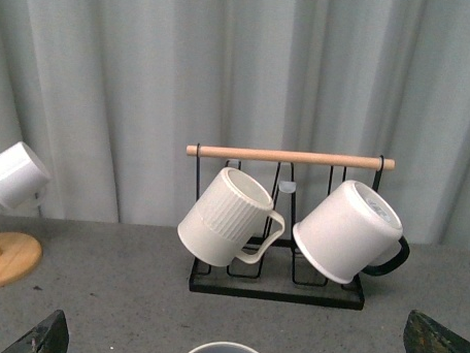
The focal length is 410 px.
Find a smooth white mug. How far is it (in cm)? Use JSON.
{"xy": [15, 174], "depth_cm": 52.4}
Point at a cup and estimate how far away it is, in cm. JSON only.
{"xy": [231, 209], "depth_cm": 46.3}
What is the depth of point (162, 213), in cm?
69.1
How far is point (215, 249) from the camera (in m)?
0.49
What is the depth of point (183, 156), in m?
0.62
